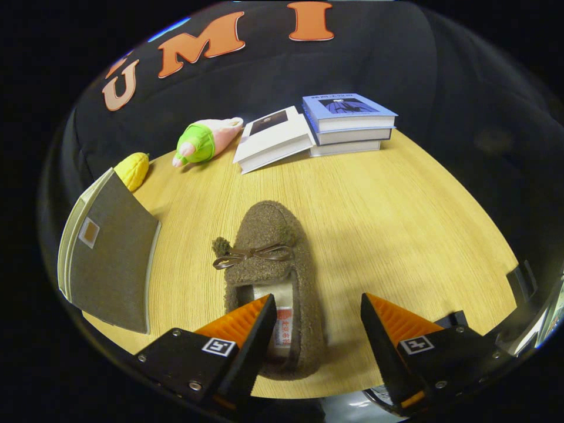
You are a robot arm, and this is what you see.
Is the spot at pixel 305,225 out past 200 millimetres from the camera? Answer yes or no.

Yes.

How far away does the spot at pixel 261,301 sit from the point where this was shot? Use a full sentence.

The camera depth at the spot at pixel 261,301 is 131 millimetres.

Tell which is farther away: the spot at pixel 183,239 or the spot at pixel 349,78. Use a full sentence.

Comparing the spot at pixel 349,78 and the spot at pixel 183,239, the more distant object is the spot at pixel 349,78.

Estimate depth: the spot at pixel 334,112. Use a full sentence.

Measured from the camera, the spot at pixel 334,112 is 332 millimetres away.

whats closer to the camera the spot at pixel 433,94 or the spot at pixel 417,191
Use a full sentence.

Looking at the spot at pixel 433,94 and the spot at pixel 417,191, what sits nearer the lens is the spot at pixel 417,191.

